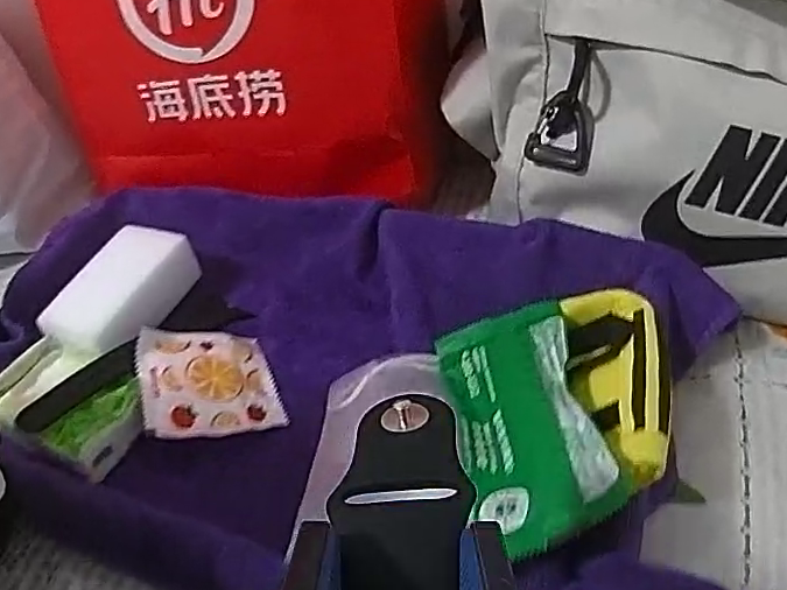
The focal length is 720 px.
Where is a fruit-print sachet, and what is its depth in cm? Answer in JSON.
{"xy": [209, 385], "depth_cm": 31.6}
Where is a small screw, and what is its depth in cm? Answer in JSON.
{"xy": [405, 418], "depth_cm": 15.2}
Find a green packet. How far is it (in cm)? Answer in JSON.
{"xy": [536, 420], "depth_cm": 24.2}
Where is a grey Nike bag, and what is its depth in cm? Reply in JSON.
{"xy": [770, 140], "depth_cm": 28.3}
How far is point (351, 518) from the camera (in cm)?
12.4
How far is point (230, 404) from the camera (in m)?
0.313
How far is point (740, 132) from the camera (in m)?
0.287
